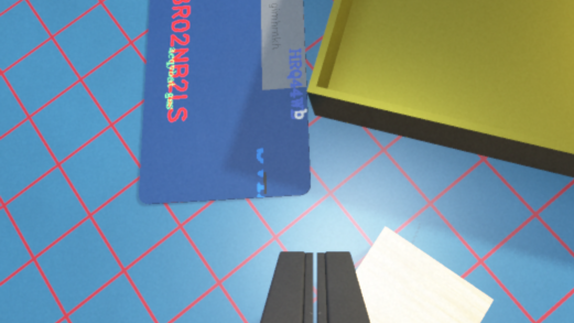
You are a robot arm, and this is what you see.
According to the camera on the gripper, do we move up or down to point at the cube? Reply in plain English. Down.
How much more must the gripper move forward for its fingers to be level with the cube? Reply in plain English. 1.0 centimeters or so.
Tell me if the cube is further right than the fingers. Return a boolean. True
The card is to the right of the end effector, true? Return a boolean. False
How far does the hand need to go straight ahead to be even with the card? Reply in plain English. About 7.6 centimeters.
